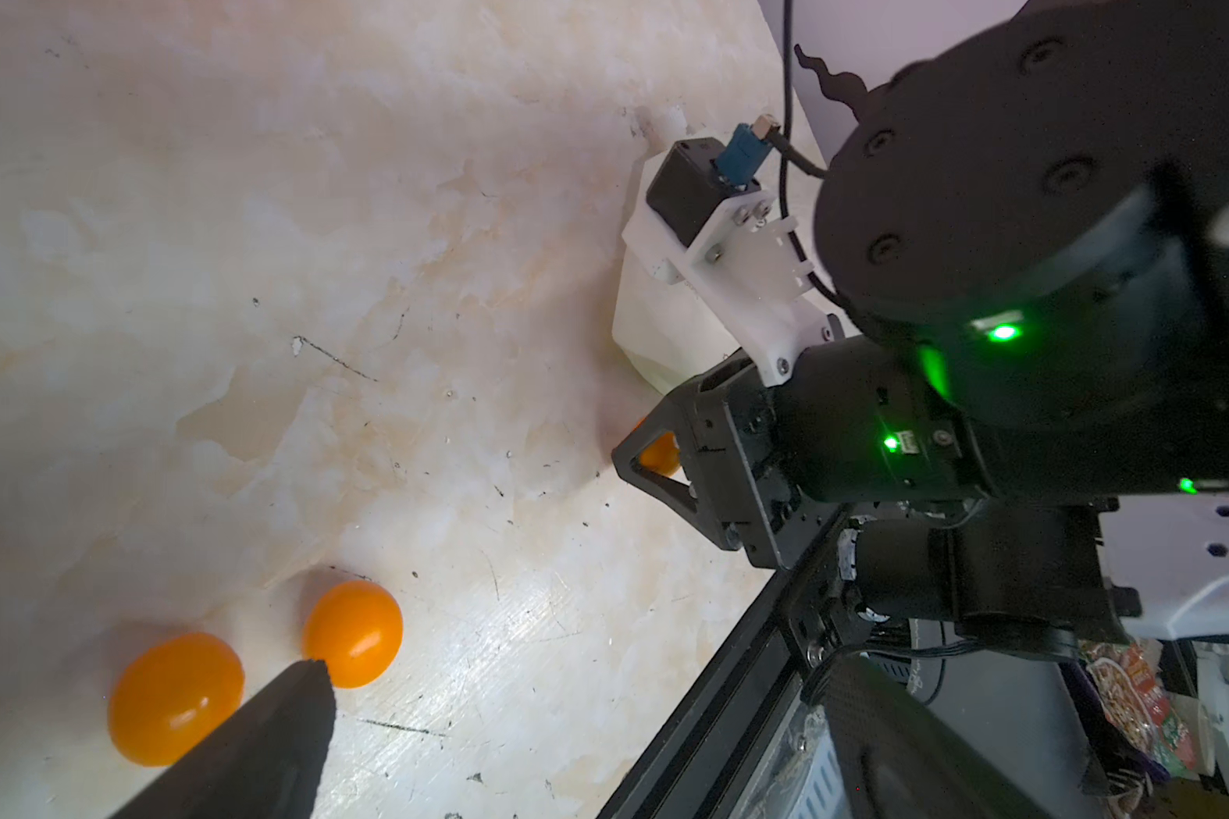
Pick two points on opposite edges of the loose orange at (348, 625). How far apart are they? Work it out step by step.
True size: about 3.2 cm
Edges: (321, 598), (389, 666)
Size in pixels = sqrt((389 - 321)^2 + (666 - 598)^2) = 96 px
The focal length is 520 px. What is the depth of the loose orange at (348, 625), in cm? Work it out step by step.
Depth = focal length * true size / size in pixels = 520 * 3.2 / 96 = 17.3 cm
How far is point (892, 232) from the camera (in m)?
0.106
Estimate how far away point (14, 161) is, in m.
0.171
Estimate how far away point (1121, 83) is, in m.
0.086
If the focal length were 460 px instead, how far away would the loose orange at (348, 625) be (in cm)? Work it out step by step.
Depth = focal length * true size / size in pixels = 460 * 3.2 / 96 = 15.3 cm
